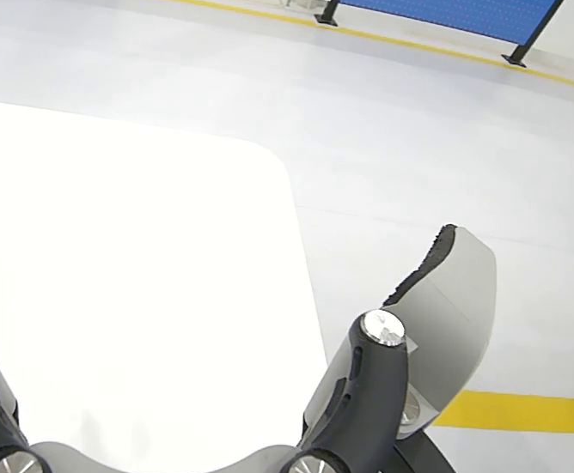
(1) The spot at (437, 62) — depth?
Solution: 2.73 m
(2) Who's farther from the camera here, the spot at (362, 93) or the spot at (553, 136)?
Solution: the spot at (553, 136)
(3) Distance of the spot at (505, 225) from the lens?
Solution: 1.83 m
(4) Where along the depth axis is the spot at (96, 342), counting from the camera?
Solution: 0.26 m
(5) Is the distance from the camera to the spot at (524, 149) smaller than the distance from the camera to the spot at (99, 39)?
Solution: nope
